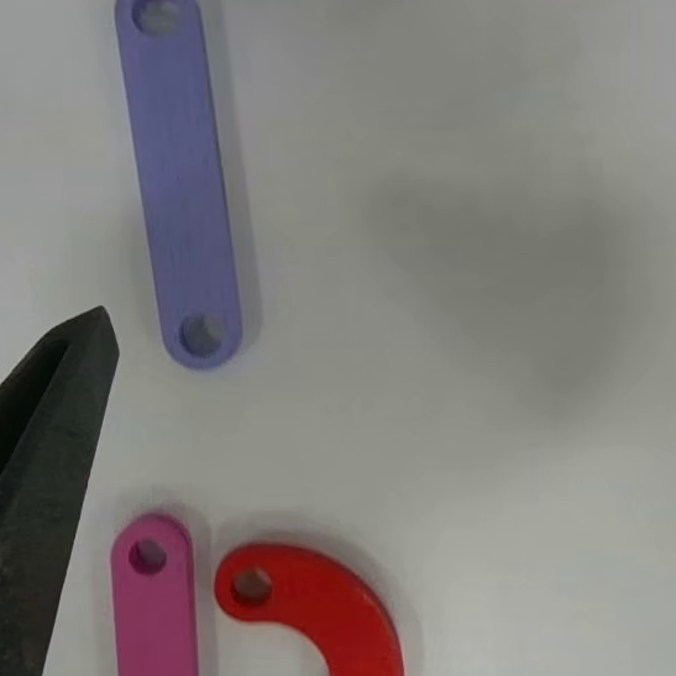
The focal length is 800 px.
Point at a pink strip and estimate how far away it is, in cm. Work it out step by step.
Location: (151, 555)
Endpoints: (117, 659), (196, 655)
Size in pixels = sqrt((196 - 117)^2 + (659 - 655)^2) = 79 px
Physical size: about 1.9 cm
Distance from the camera = focal length * physical size / size in pixels = 800 * 1.9 / 79 = 19.2 cm
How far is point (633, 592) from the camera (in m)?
0.201
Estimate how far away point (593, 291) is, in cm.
19.3
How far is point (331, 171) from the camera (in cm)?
18.8
